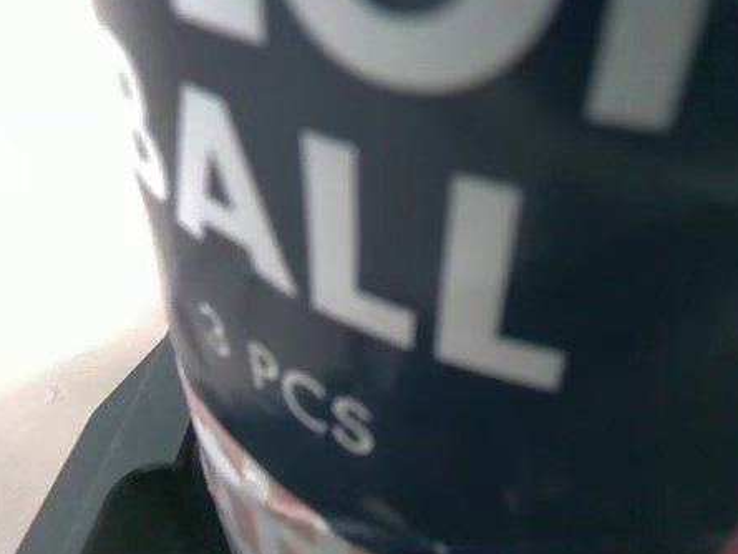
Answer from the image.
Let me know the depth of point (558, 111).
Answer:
4.1 cm from the camera.
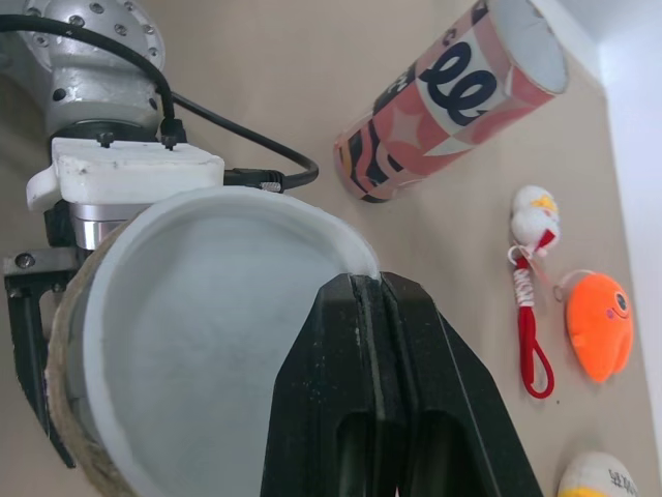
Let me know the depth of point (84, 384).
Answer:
6.9 cm from the camera.
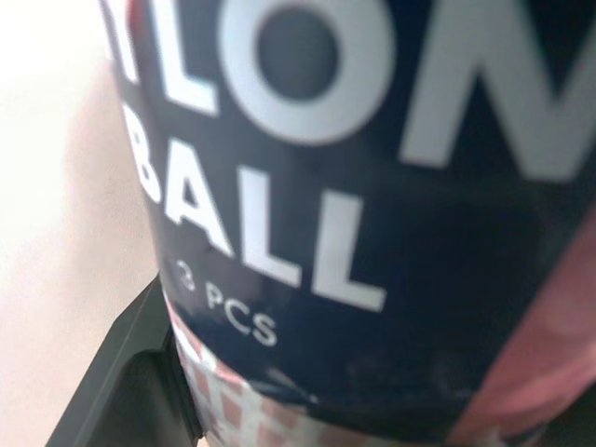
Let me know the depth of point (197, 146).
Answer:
4.5 cm from the camera.
